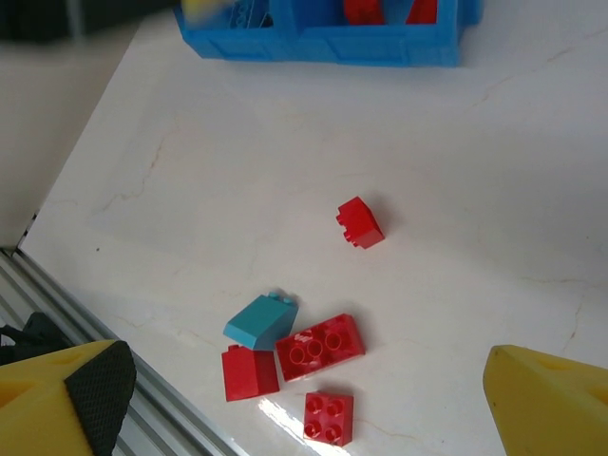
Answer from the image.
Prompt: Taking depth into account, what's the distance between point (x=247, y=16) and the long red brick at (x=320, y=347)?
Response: 38.6 centimeters

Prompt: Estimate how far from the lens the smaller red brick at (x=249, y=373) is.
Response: 29.3 centimeters

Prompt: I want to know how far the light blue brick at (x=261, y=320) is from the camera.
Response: 29.7 centimeters

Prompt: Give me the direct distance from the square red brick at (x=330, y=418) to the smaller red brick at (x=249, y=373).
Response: 7.0 centimeters

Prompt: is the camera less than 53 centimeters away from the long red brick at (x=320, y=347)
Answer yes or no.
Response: yes

